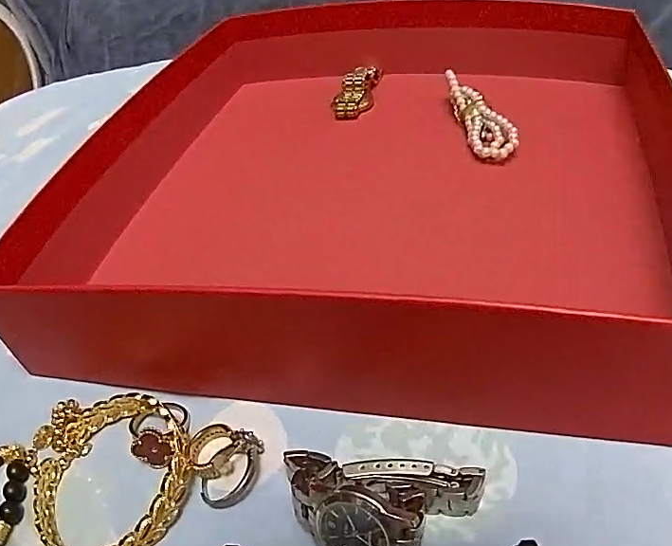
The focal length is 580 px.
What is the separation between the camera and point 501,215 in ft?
0.728

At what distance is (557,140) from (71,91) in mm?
414

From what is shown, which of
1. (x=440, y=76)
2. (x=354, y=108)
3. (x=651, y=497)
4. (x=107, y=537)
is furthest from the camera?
(x=440, y=76)

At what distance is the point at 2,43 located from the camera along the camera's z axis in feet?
3.204

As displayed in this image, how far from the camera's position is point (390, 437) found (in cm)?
15.9

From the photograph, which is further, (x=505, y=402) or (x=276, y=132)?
(x=276, y=132)

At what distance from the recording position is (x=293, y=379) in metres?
0.162

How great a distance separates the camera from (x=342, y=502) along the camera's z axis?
131mm

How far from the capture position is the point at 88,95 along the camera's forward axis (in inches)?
17.48

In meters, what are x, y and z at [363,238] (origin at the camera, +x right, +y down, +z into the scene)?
(0.010, -0.014, 0.226)

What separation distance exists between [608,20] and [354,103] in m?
0.146

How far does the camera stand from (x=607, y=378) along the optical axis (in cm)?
12.7

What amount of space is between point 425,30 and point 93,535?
0.295m

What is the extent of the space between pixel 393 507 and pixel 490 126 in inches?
7.42

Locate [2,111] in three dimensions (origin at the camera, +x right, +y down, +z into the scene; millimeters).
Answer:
(-334, -181, 510)

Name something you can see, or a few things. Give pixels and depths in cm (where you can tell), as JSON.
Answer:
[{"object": "gold chain bracelet", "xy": [112, 493]}, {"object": "dark bead bracelet", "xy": [12, 498]}, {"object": "red box", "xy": [368, 365], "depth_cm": 14.8}, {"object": "pink pearl strand", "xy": [483, 116]}, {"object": "silver watch", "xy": [368, 521], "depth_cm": 12.8}]

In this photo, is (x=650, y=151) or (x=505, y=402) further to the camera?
(x=650, y=151)

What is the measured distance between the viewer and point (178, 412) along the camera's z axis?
180mm
